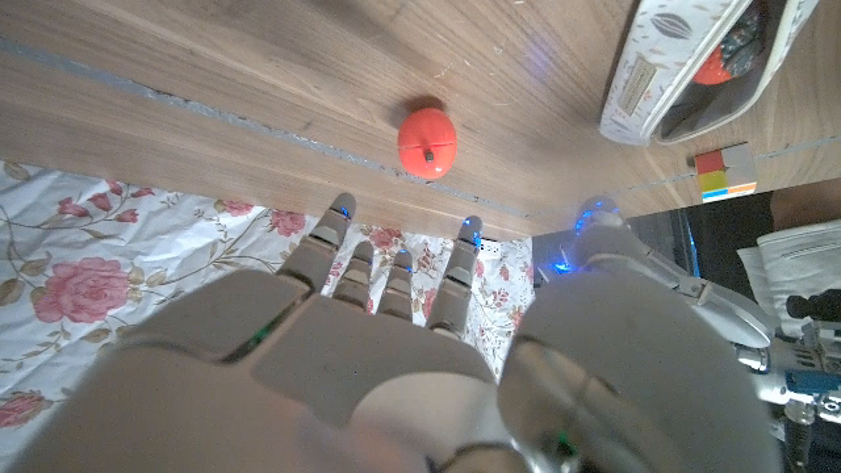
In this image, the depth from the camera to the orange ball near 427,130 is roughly 0.256 meters.
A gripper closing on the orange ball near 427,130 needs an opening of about 0.051 meters.
